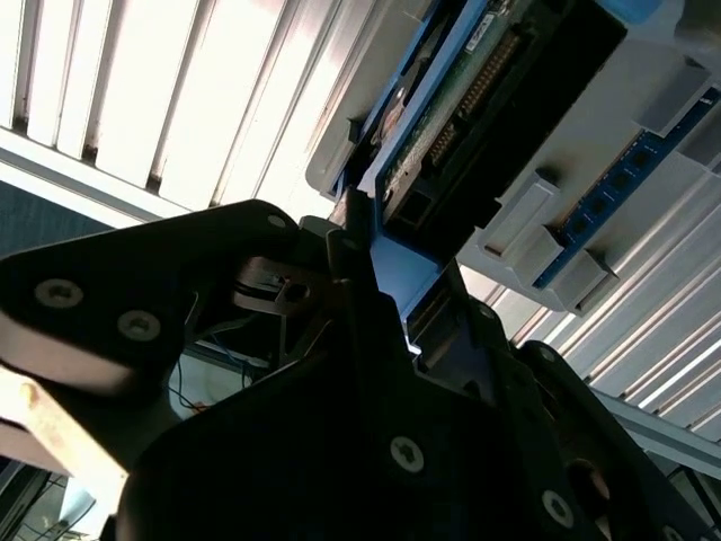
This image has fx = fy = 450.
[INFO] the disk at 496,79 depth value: 9.9 centimeters
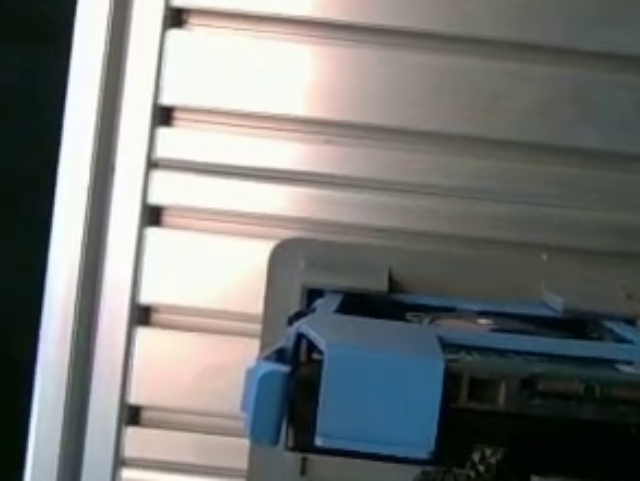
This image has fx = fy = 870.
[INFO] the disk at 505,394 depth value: 18.9 centimeters
